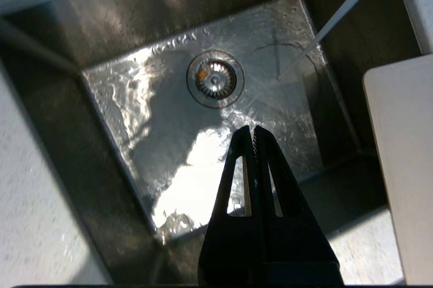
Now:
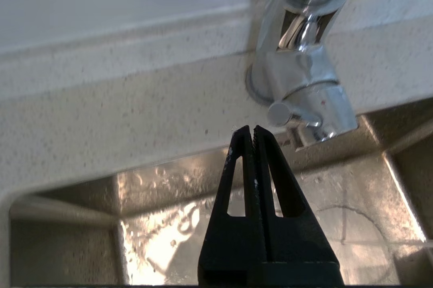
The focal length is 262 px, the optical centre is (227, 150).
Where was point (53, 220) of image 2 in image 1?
[23, 53]
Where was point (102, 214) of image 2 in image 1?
[63, 59]
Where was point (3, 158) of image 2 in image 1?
out of view
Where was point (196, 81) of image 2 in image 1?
out of view
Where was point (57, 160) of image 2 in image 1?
out of view
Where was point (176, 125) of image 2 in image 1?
out of view
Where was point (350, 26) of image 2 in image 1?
out of view
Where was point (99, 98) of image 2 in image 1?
out of view
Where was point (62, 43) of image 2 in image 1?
out of view
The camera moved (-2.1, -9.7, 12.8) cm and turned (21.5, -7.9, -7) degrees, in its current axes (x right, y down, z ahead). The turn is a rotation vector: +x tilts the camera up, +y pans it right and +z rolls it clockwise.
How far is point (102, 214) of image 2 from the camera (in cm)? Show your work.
Same point in image 1: (63, 59)
Lens distortion: small
Corrected for the turn = (63, 59) rotated by (-21.5, 7.9, 7) degrees = (123, 149)
Disparity in y = 149 - 214 = -65 px
Pixels from centre = 149 - 150 = -1 px
Depth = (focal length × move down - pixels from centre × move ahead) / disparity = (262 × (-9.7) - (-1) × 12.8) / (-65) = (-2541.4 - (-12.8)) / (-65) = -2528.6 / (-65) = 38.9 cm
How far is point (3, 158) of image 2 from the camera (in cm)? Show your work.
Same point in image 1: out of view, so can't triangulate
Estimated depth ≈ 24.0 cm
